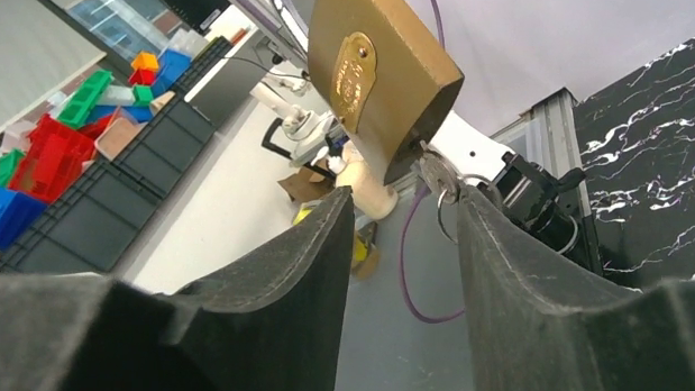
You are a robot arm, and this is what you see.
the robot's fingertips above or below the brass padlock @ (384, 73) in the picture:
below
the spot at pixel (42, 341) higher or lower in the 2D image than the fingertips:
lower
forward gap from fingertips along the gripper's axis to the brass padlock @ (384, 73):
0.6 inches
